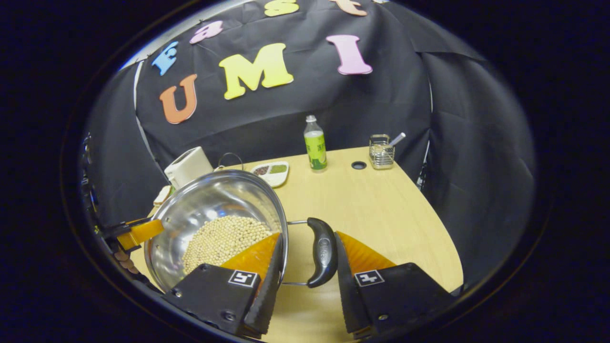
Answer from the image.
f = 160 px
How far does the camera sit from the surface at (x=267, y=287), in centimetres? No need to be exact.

The depth of the surface at (x=267, y=287) is 6 centimetres.

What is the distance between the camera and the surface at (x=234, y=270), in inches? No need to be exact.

The z-distance from the camera to the surface at (x=234, y=270) is 3 inches.

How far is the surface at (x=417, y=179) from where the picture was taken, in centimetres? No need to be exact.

Seen from the camera, the surface at (x=417, y=179) lies at a depth of 82 centimetres.

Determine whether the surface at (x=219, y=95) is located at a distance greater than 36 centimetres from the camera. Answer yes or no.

yes

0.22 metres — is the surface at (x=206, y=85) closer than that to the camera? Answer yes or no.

no

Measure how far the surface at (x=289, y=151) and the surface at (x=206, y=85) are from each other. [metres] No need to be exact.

The distance of the surface at (x=289, y=151) from the surface at (x=206, y=85) is about 0.65 metres.

